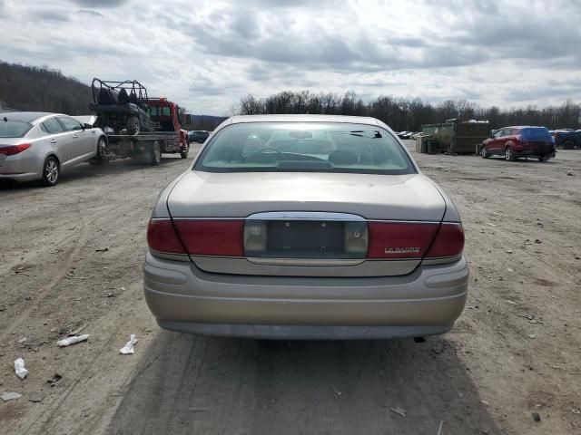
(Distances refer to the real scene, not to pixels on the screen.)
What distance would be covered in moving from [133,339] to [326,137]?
6.90ft

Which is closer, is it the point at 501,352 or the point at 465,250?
the point at 501,352

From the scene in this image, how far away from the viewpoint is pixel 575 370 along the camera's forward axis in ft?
9.64

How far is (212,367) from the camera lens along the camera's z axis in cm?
293

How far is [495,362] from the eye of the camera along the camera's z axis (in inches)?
119

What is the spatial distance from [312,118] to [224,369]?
2248mm

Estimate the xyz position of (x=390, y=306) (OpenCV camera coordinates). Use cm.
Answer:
(53, 48, 240)

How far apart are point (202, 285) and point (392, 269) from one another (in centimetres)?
103

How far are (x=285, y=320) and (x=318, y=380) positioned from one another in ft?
2.06

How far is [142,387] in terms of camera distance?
8.82 ft

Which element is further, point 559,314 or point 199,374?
point 559,314

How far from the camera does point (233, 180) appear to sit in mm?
2826

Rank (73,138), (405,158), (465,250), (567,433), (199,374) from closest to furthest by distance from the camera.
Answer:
(567,433) → (199,374) → (405,158) → (465,250) → (73,138)

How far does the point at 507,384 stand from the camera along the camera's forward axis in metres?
2.76

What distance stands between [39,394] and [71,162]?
1011 centimetres

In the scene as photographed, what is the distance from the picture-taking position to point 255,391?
2.65 meters

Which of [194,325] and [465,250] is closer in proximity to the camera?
[194,325]

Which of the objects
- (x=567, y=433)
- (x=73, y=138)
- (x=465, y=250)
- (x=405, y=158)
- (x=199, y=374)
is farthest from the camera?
(x=73, y=138)

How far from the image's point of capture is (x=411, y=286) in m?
2.43

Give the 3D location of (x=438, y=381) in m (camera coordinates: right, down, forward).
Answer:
(0.92, 1.01, 2.79)

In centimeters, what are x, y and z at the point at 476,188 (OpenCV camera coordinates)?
(481, -76, 1172)

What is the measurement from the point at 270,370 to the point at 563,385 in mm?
1801

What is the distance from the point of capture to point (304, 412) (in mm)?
2465
